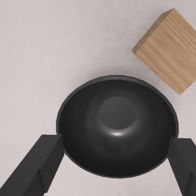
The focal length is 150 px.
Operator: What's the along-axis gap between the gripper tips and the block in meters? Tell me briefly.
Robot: Looks like 0.063 m.
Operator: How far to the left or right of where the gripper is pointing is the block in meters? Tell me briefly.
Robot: Best guess: 0.051 m to the right.
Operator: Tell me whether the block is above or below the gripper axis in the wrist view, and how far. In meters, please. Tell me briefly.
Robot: Approximately 0.052 m up.
